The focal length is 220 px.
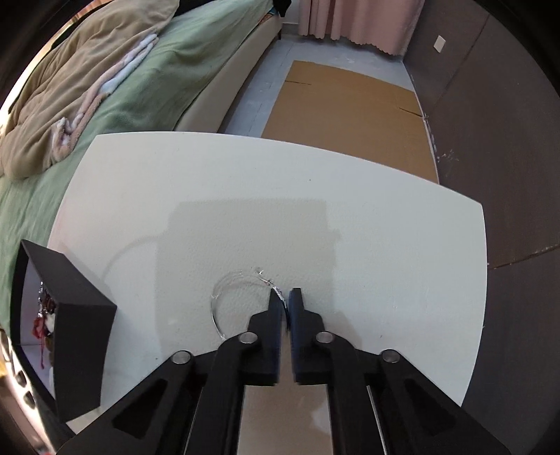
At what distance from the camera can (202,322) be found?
0.405ft

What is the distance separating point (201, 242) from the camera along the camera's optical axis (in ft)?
0.451

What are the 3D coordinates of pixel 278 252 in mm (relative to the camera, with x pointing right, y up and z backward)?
(-3, -8, -135)

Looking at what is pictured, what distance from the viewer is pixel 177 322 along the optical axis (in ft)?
0.404

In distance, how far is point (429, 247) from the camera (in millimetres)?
134

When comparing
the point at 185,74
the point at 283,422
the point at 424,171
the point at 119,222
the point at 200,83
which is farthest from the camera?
the point at 424,171

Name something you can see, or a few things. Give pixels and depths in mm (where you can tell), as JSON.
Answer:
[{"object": "white table", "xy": [385, 228], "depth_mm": 138}, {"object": "thin wire ring", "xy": [224, 298]}]

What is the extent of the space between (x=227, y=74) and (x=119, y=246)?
0.632m

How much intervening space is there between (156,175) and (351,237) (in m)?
0.160

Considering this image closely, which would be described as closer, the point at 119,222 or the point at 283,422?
the point at 283,422

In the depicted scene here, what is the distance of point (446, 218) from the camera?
139 mm

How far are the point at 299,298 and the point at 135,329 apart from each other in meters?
0.121

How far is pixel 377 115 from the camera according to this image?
2.438 feet

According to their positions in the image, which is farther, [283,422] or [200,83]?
[200,83]

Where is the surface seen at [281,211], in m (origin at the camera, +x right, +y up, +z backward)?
(-0.001, 0.019, -0.143)

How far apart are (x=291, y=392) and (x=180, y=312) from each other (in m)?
0.089

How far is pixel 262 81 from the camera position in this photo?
80.2cm

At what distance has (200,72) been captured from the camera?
1.208ft
